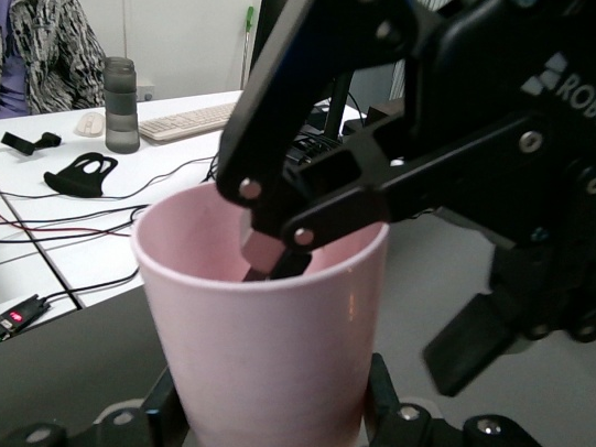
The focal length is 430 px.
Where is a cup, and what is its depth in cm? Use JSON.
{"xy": [270, 358], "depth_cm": 9.1}
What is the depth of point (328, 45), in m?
0.095
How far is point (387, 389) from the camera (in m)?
0.130
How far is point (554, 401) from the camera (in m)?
0.686
